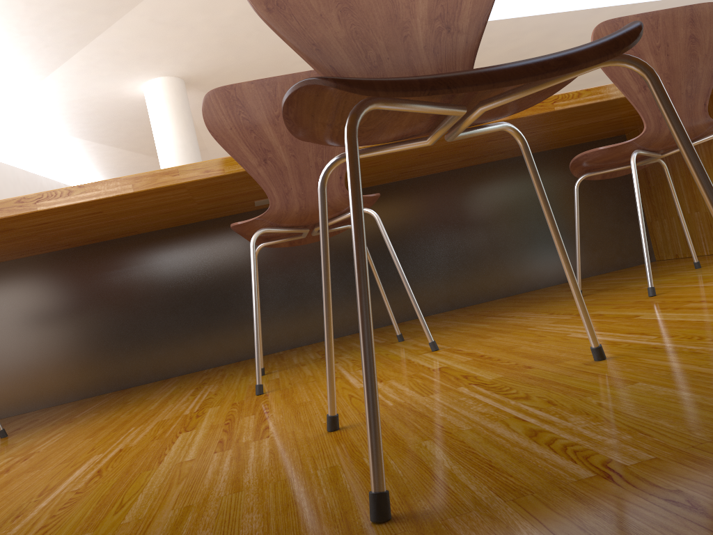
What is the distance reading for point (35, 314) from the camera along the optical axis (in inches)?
89.3

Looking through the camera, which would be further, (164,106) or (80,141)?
(80,141)

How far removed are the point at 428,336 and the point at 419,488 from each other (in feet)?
2.88

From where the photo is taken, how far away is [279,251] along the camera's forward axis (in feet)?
7.90

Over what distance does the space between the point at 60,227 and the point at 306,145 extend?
3.01 ft

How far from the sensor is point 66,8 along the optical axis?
4.73 metres

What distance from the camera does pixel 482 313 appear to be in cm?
205

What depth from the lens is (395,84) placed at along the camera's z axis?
21.4 inches

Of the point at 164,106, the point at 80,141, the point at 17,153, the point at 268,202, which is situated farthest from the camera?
the point at 80,141

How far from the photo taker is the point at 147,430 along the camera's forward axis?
1.22 metres

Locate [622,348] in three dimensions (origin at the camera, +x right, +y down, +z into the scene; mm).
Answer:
(416, 127, 967)

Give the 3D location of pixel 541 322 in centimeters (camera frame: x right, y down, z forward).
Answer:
(45, 13, 150)

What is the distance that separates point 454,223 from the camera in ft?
8.25

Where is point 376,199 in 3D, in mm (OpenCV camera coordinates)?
(49, -169, 1533)

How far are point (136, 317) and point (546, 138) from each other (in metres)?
1.66

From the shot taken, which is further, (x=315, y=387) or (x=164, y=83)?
(x=164, y=83)

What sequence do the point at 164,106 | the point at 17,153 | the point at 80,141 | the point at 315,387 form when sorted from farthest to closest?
the point at 80,141 > the point at 17,153 > the point at 164,106 > the point at 315,387

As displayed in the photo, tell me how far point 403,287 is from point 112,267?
1116 mm

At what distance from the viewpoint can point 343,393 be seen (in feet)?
3.71

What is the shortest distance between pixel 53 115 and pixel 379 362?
6.37m

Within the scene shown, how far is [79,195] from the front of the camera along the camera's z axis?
1.62 m

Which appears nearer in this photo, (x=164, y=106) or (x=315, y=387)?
(x=315, y=387)

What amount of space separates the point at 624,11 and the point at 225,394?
23.2ft
